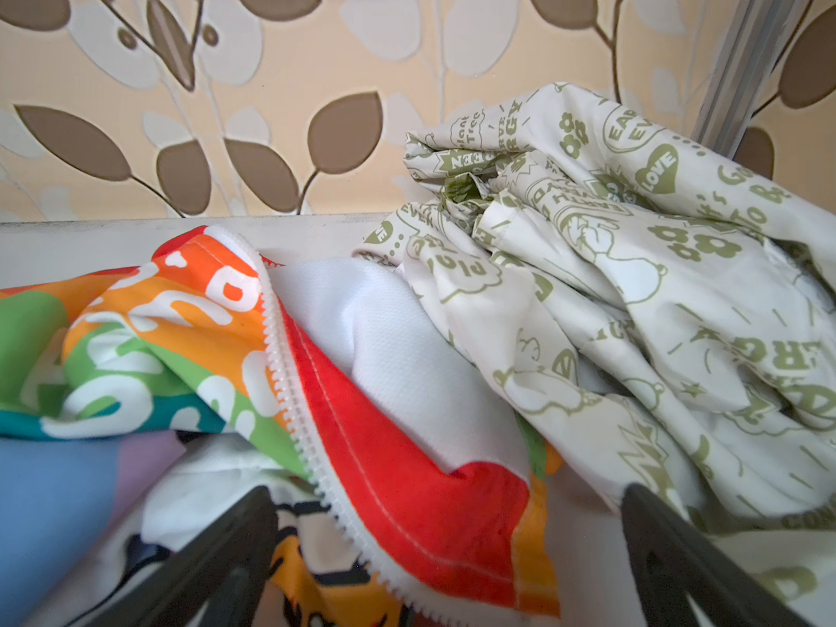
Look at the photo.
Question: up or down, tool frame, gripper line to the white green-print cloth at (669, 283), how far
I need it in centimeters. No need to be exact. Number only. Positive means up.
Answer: +3

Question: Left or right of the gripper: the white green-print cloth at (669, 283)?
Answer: right

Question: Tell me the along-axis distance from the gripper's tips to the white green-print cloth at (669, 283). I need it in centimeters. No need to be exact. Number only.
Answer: 7

